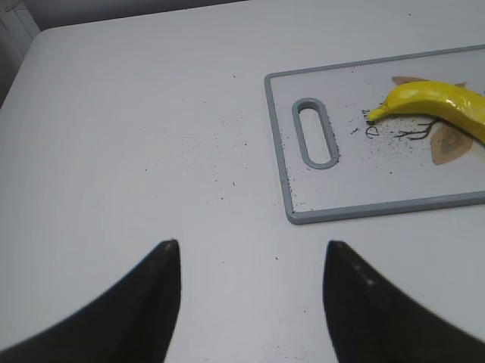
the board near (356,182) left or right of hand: right
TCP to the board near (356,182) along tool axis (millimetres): 256
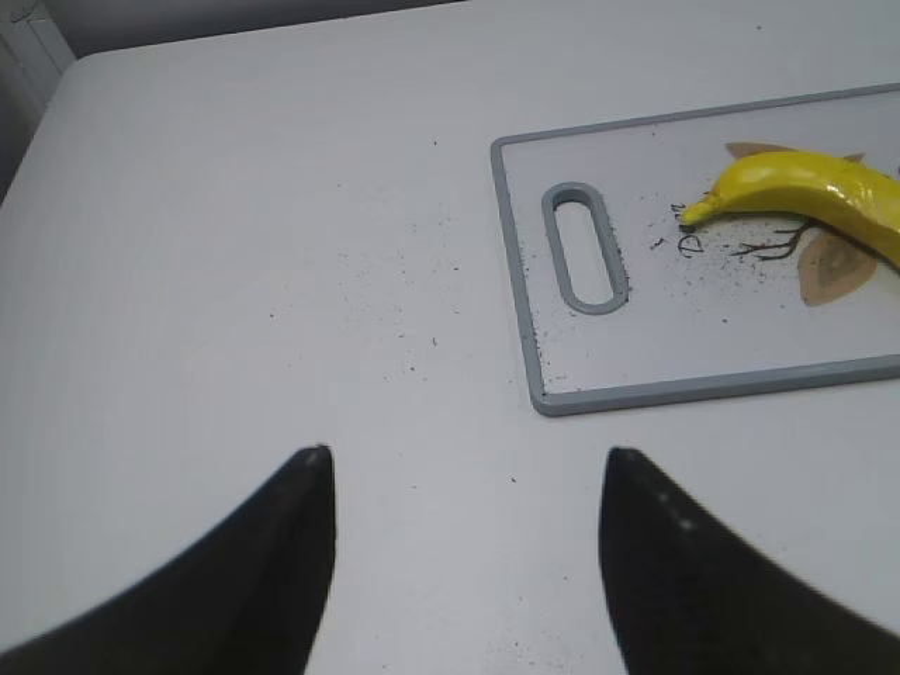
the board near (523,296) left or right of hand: right
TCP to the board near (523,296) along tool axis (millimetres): 294
